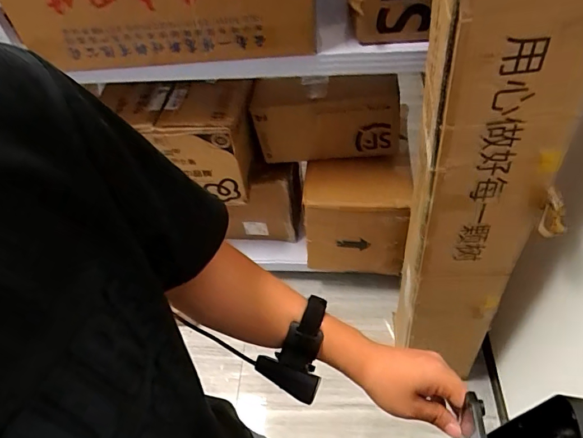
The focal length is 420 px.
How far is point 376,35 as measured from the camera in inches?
33.25

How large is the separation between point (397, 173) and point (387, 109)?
0.627 feet

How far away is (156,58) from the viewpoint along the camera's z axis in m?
0.84

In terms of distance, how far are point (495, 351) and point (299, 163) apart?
29.79 inches

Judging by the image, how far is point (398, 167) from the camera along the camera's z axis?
1177 mm

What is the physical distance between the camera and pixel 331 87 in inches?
43.85

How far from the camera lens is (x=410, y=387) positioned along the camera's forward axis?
40.0 centimetres

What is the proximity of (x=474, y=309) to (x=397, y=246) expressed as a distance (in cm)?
28.7

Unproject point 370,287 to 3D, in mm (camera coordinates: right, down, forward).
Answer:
(290, 253, 1541)

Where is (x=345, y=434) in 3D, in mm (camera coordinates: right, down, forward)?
(156, 620, 1210)

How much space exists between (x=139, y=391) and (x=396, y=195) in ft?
3.34

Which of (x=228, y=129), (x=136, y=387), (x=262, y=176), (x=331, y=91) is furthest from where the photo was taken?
(x=262, y=176)

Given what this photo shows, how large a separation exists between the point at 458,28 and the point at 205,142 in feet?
2.20

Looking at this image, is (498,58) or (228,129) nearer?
(498,58)

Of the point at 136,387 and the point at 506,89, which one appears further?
the point at 506,89

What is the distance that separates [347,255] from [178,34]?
0.80m

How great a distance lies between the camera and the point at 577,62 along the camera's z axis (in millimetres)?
527

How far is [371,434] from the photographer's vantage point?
1187mm

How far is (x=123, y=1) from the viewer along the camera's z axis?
0.76 m

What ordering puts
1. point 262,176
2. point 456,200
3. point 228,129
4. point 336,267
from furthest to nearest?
point 336,267
point 262,176
point 228,129
point 456,200

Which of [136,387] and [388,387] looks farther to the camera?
[388,387]

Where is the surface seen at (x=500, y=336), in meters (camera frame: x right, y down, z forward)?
(0.555, 0.311, 1.114)

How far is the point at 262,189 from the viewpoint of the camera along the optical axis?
4.243 feet
